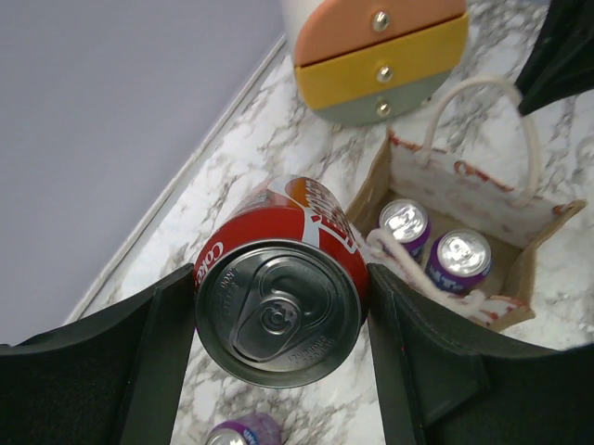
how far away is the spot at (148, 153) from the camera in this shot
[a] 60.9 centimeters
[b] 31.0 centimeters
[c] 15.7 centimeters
[a] 60.9 centimeters
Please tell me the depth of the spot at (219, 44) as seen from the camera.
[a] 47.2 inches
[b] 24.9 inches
[b] 24.9 inches
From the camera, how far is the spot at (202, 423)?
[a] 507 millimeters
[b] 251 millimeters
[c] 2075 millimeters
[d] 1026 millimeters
[a] 507 millimeters
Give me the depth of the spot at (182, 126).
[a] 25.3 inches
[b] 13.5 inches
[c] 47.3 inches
[a] 25.3 inches
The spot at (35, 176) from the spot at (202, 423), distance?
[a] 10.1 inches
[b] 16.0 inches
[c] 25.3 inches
[b] 16.0 inches
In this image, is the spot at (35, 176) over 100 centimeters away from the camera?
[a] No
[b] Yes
[a] No
